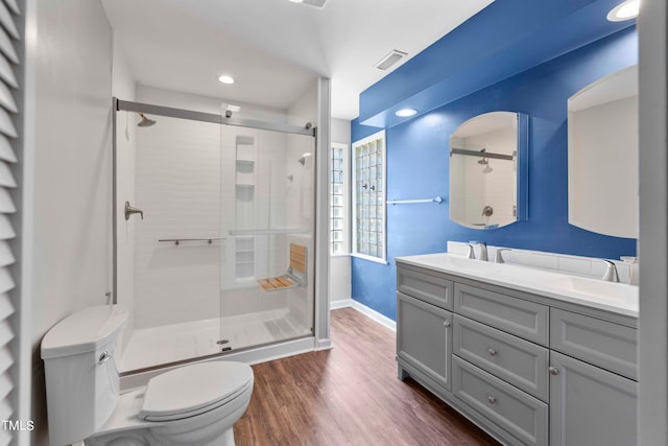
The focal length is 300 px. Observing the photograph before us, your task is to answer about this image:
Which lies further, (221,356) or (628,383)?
(221,356)

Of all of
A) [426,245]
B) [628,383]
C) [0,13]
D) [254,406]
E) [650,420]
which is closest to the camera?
[650,420]

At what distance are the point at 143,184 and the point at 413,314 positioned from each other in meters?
2.67

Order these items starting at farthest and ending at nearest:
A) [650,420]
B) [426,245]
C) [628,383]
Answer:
[426,245]
[628,383]
[650,420]

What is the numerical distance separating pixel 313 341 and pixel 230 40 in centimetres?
249

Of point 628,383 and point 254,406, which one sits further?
point 254,406

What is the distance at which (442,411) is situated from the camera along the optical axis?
188 centimetres

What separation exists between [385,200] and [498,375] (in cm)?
216

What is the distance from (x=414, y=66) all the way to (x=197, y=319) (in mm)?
3075

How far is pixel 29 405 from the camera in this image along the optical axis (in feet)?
2.95

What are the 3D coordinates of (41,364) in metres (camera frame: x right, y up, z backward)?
(-1.05, -0.50, -1.09)

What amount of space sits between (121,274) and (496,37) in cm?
306

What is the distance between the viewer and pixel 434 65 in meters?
2.17

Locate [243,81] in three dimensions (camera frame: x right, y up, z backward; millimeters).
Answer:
(-845, 1319, -2850)

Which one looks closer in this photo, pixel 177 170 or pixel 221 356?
pixel 221 356

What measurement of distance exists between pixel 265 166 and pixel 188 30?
1.05m

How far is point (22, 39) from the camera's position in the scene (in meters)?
0.82

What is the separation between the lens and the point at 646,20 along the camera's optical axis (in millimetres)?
291

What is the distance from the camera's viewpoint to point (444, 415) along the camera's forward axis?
6.04ft

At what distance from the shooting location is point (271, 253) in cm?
265

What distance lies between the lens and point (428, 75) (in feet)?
7.29

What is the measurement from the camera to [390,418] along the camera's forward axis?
5.97 ft

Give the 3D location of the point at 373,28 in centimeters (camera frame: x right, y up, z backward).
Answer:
(26, 129, -203)
